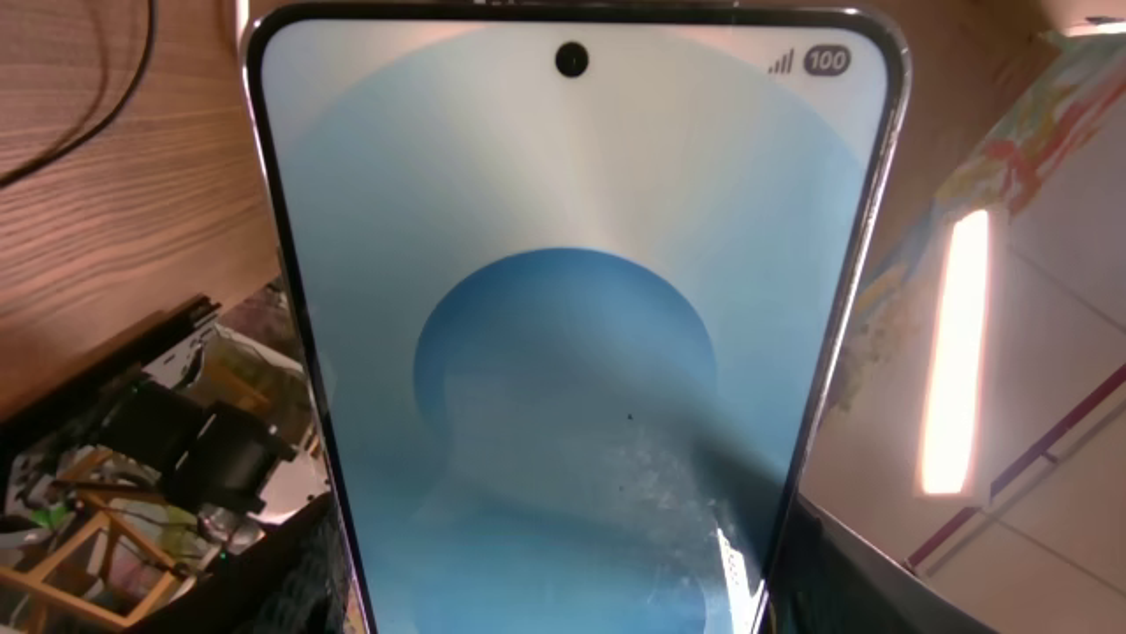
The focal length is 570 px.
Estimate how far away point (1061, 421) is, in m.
2.304
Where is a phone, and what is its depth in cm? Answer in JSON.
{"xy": [576, 178], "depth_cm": 6.9}
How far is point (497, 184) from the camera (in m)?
0.069
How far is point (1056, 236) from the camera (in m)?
2.181
